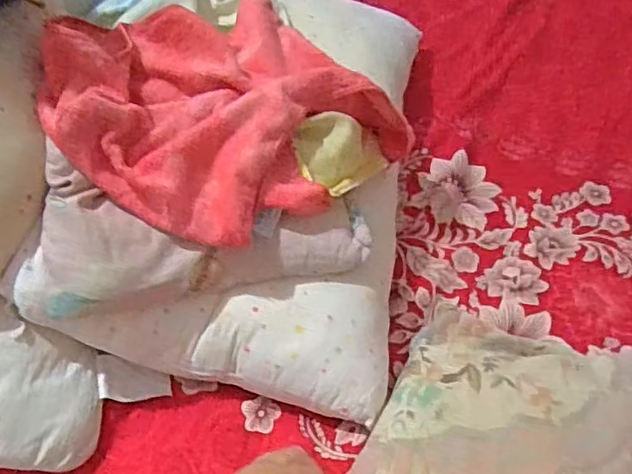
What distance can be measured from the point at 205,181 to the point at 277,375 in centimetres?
20.1

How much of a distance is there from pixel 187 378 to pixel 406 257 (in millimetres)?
298

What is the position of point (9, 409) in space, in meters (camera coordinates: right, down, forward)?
(-0.282, 0.159, 0.557)

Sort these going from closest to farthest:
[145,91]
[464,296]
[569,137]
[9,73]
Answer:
[9,73] → [145,91] → [464,296] → [569,137]

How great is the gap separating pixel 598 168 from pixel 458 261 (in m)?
0.290

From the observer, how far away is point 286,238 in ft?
2.047

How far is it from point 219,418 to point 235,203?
0.227 metres

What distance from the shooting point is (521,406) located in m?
0.597

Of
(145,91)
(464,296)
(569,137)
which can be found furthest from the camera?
(569,137)

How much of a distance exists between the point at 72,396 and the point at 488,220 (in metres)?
0.545

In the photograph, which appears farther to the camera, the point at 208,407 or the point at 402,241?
the point at 402,241

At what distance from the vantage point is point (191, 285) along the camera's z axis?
60.2cm

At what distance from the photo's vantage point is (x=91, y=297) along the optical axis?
1.843 feet

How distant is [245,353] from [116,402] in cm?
14.5

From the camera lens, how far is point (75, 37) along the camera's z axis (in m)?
0.558

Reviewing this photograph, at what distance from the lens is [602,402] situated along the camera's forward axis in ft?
2.030

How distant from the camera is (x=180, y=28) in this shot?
64.0 centimetres

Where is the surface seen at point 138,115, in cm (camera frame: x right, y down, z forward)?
(-16.5, -11.2, 57.8)

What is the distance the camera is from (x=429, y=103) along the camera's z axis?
962 millimetres

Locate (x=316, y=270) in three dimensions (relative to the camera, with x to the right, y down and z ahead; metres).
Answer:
(0.000, 0.034, 0.636)

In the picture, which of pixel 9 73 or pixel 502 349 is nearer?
pixel 9 73

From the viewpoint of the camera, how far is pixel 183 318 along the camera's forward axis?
0.614 metres

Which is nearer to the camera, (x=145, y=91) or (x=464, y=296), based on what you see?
(x=145, y=91)
